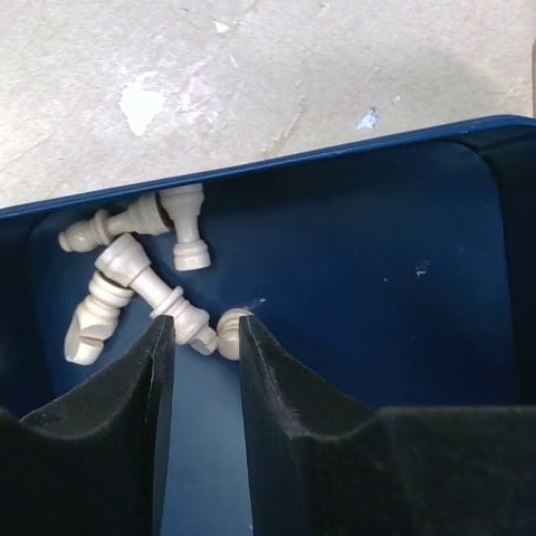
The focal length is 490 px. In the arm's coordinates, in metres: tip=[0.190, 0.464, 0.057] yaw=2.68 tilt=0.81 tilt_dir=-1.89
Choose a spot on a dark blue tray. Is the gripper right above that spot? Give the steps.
Dark blue tray: at (408, 245)
Going straight down, the gripper lands at: (223, 304)
Error right in the picture ≈ 0.069 m
Error up in the picture ≈ 0.023 m
Picture right, in the arm's axes = (cos(yaw), sin(yaw)) = (cos(2.68), sin(2.68)) = (-0.895, 0.445)
Picture up, in the arm's axes = (-sin(yaw), cos(yaw)) = (-0.445, -0.895)
Move = error right · picture right + error up · picture up = 0.069 · (-0.895, 0.445) + 0.023 · (-0.445, -0.895) = (-0.072, 0.010) m
Goal = tip + move = (0.190, 0.464) + (-0.072, 0.010) = (0.118, 0.474) m
Length of the move = √((-0.072)² + 0.010²) = 0.073 m
Lined up (within 0.02 m)? 0.073 ≥ 0.02, so no
